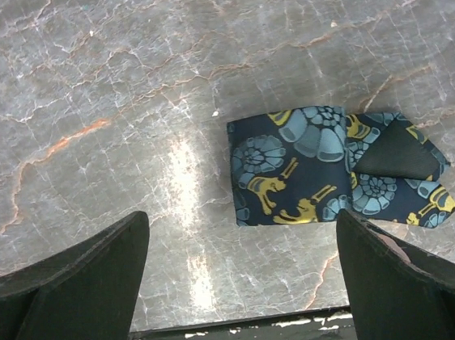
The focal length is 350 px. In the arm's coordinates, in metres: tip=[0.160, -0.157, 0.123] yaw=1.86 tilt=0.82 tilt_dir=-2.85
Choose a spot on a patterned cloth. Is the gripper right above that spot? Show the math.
Patterned cloth: pixel (304, 149)
Going straight down, the gripper lands at: (243, 199)
Gap right in the image ~ 0.035 m
Gap up in the image ~ 0.029 m
Image right, in the arm's axes = (cos(yaw), sin(yaw)) = (cos(1.86), sin(1.86)) = (-0.285, 0.958)
Image up, in the arm's axes = (-sin(yaw), cos(yaw)) = (-0.958, -0.285)
Move = gap right * image right + gap up * image up = 0.035 * (-0.285, 0.958) + 0.029 * (-0.958, -0.285) = (-0.038, 0.025) m
Target = tip + move = (0.160, -0.157) + (-0.038, 0.025) = (0.122, -0.132) m
Length of the move = sqrt((-0.038)**2 + 0.025**2) = 0.045 m
Lined up (within 0.02 m)? 0.045 >= 0.02, so no
